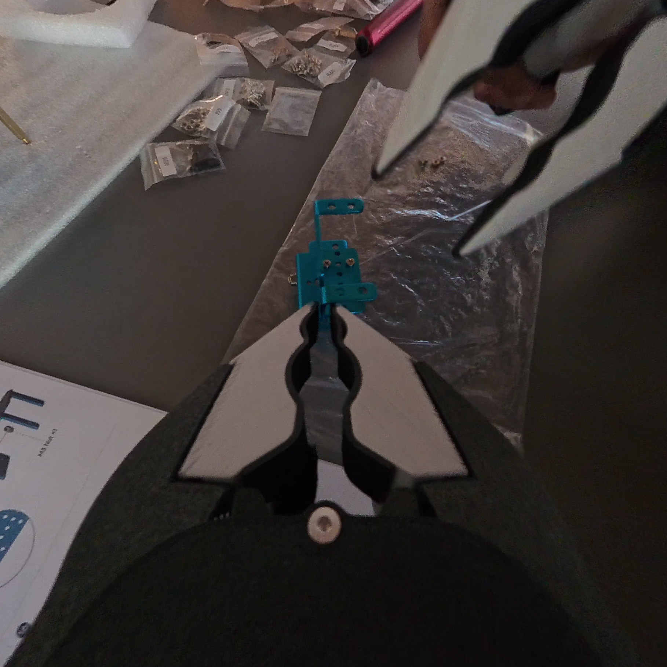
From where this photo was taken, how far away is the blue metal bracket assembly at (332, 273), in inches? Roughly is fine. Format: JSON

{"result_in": 7}

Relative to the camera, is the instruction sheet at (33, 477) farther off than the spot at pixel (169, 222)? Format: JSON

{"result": false}

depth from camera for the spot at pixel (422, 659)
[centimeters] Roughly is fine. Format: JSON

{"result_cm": 4}

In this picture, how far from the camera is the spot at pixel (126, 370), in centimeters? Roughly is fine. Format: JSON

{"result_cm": 17}

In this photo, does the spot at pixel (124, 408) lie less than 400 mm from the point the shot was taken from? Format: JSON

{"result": true}

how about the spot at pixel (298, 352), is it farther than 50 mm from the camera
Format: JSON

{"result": true}

